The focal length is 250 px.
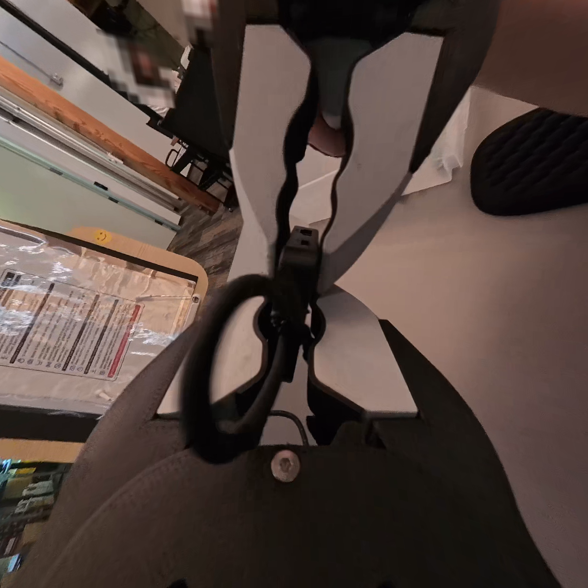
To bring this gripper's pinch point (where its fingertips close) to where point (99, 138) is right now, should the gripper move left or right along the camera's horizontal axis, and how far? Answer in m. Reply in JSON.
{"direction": "left", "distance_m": 1.819}

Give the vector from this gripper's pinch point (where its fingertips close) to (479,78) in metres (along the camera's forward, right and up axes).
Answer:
(0.014, 0.119, 0.129)

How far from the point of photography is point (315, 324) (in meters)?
0.104

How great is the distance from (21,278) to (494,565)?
53.1cm

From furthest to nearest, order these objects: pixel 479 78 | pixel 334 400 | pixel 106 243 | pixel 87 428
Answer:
pixel 106 243, pixel 87 428, pixel 479 78, pixel 334 400

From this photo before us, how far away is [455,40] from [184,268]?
1.510 feet

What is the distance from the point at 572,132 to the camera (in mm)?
245

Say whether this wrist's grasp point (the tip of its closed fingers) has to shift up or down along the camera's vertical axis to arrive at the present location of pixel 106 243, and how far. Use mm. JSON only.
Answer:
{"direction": "up", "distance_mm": 76}

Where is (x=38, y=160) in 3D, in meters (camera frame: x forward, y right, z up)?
(2.991, -3.099, 1.624)

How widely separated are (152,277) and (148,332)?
0.095 meters

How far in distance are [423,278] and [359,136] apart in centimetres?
27.3

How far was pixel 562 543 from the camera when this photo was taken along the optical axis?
179 mm

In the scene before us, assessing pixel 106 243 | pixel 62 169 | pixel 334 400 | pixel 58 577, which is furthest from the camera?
pixel 62 169

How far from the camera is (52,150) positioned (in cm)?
305.9

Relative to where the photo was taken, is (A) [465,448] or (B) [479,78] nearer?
(A) [465,448]

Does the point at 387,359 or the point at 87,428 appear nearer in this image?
the point at 387,359

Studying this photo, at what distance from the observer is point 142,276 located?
427 mm

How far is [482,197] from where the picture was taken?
28.6 cm

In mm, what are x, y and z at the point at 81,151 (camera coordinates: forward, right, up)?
(3618, -3115, 2096)

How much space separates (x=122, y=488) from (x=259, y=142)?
0.347 feet

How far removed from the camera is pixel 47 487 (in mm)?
3619

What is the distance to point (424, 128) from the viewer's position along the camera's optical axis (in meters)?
0.083

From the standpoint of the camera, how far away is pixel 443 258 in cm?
30.7

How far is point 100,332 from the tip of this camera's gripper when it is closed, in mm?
394

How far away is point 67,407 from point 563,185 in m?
0.650

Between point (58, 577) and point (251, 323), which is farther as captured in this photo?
point (251, 323)

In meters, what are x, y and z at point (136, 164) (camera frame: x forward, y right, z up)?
(2.542, -1.623, 1.333)
